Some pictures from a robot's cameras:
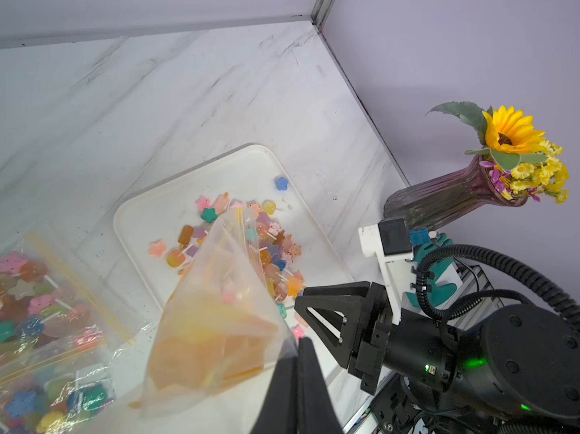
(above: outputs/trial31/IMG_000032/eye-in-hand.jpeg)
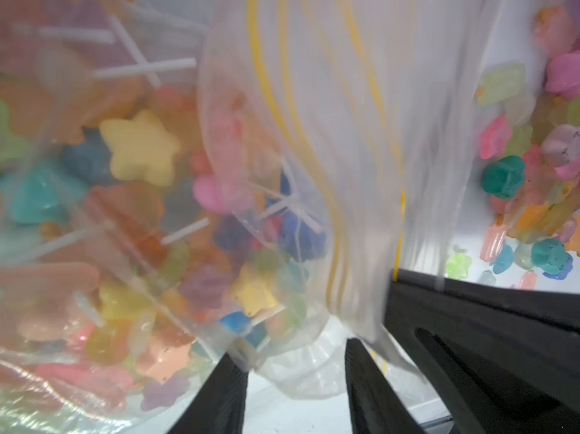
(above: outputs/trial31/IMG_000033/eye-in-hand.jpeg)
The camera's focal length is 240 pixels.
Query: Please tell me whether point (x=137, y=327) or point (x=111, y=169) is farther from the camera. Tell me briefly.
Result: point (x=137, y=327)
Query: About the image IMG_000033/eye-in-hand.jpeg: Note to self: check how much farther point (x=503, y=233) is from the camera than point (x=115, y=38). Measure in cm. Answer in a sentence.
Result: That's about 9.1 centimetres.
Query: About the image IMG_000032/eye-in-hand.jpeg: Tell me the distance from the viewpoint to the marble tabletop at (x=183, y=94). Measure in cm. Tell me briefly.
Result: Approximately 43.8 centimetres.
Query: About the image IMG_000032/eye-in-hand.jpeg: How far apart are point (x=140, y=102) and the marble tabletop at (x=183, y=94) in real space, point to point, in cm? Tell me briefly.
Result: About 6.8 centimetres.
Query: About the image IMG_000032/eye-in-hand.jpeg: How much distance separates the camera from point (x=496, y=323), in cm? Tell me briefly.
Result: Maybe 16.7 centimetres.
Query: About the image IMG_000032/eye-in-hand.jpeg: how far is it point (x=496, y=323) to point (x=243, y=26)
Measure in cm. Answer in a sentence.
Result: The distance is about 63.3 centimetres.
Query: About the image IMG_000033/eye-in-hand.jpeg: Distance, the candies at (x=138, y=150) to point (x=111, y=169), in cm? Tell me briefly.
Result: approx 1.1 centimetres
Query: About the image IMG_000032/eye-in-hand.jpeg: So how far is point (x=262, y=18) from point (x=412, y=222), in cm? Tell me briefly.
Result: Somewhere around 53.7 centimetres.
